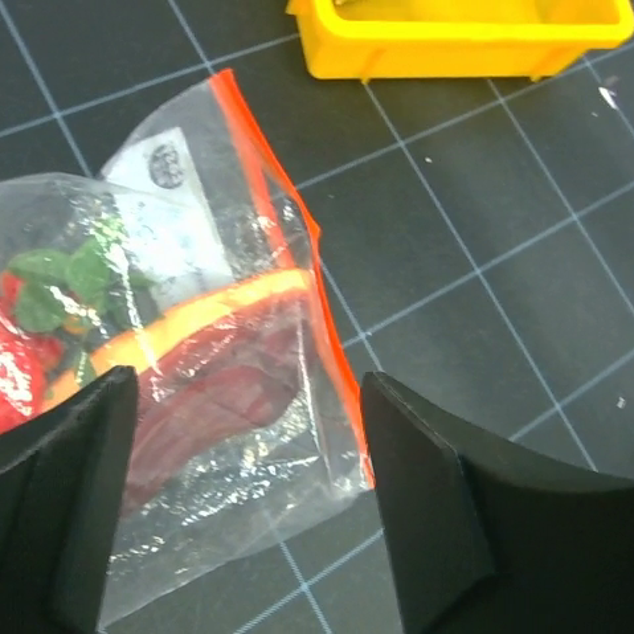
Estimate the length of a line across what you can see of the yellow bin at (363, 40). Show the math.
Actual span ≈ 23.0 cm
Opposite edges: (302, 40), (625, 40)
Span in pixels = 625 − 302 = 323 px
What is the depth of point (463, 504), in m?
0.077
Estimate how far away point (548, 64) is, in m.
0.391
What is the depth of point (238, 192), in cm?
28.8
